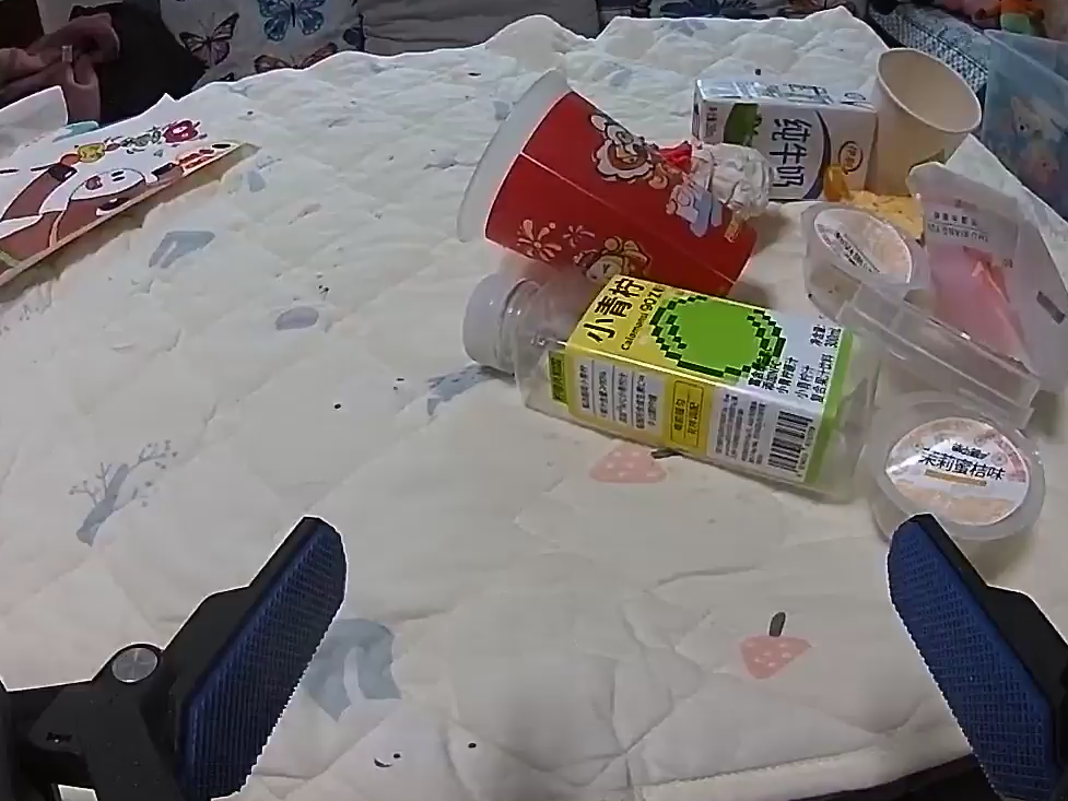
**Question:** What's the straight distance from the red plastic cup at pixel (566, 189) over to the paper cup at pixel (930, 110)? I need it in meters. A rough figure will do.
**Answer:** They're about 0.25 meters apart.

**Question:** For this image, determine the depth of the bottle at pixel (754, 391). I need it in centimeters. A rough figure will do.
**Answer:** The camera is 22 centimeters from the bottle at pixel (754, 391).

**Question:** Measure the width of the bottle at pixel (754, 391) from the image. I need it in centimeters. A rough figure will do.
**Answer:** Best guess: 6 centimeters.

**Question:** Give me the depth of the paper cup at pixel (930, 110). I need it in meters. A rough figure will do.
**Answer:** 0.37 meters or so.

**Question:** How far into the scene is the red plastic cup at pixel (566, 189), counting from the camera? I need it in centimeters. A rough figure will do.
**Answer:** Maybe 26 centimeters.

